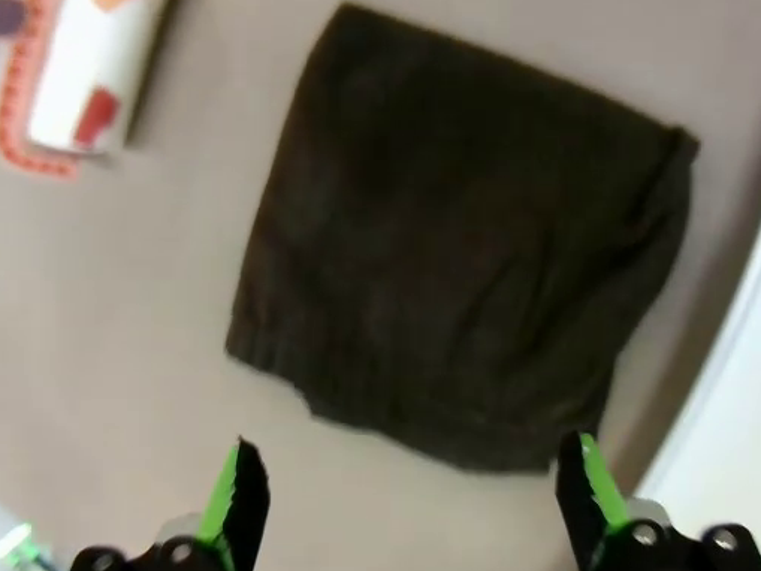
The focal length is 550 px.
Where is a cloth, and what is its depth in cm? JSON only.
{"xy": [471, 220], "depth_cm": 20.5}
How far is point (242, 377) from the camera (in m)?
0.260
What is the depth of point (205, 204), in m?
0.247
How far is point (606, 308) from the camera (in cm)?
20.0
